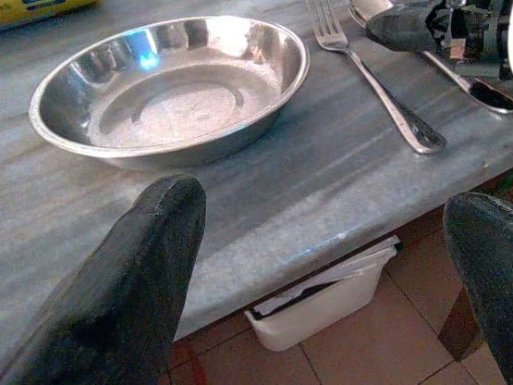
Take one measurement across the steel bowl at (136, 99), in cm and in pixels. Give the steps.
Actual size ≈ 15.4 cm
Edge pixels: (29, 118), (307, 71)
Apparent size = sqrt((307 - 29)^2 + (118 - 71)^2) = 282 px
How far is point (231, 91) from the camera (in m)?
0.253
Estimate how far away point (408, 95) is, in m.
0.240
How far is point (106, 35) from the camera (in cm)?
34.6
